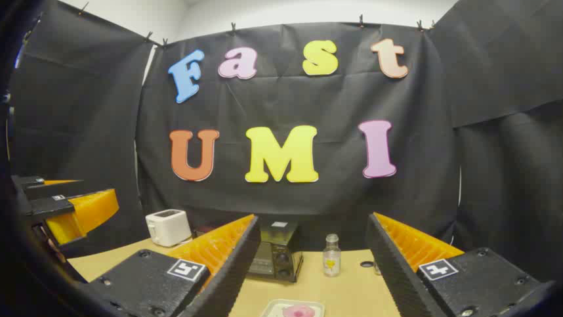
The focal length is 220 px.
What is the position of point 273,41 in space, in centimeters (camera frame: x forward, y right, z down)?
(104.5, -7.0, -75.3)

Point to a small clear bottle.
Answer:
(332, 254)

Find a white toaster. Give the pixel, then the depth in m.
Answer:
(168, 226), 0.867 m

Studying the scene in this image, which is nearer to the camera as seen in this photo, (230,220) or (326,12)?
(230,220)

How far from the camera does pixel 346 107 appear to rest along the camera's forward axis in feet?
3.141

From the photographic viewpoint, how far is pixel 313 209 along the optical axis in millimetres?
968

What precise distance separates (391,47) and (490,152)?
833mm

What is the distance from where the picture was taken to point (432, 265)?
66 millimetres

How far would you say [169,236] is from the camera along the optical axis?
2.785ft

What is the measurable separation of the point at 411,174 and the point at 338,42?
0.894m

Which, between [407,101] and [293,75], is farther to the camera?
[293,75]

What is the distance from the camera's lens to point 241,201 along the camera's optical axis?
104.5 centimetres

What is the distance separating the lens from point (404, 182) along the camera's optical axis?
2.911 ft

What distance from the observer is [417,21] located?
3.071 ft

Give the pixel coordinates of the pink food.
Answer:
[298, 312]

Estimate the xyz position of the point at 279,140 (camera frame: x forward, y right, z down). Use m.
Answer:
(1.022, -0.009, -0.096)

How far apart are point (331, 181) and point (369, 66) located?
703 millimetres

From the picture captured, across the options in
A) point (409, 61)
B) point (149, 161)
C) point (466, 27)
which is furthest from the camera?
point (149, 161)

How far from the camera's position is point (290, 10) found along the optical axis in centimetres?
130.1

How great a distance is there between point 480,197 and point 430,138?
431 mm
